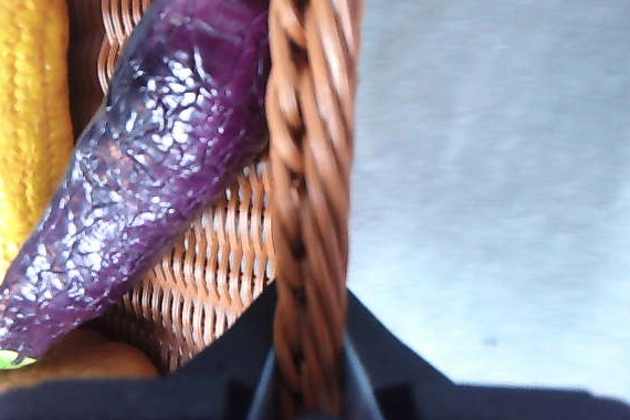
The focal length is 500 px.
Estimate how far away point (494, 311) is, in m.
0.277
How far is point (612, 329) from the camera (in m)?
0.258
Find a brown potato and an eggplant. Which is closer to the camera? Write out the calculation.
Brown potato: at (83, 358), depth ≈ 20.2 cm
Eggplant: at (149, 170), depth ≈ 13.9 cm
Comparison: 13.9 < 20.2
Closer to the camera: eggplant
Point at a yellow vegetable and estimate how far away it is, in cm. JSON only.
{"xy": [6, 104], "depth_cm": 18.3}
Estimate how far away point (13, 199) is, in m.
0.191
